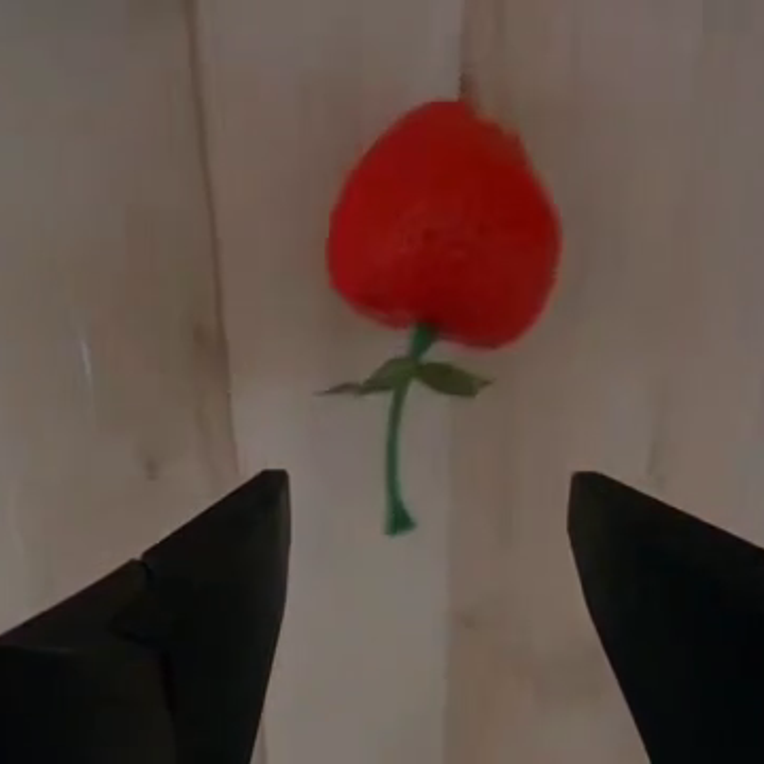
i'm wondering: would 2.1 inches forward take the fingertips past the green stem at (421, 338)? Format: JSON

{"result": true}

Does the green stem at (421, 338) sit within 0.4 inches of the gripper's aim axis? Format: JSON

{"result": false}

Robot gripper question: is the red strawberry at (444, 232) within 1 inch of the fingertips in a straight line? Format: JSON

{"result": false}

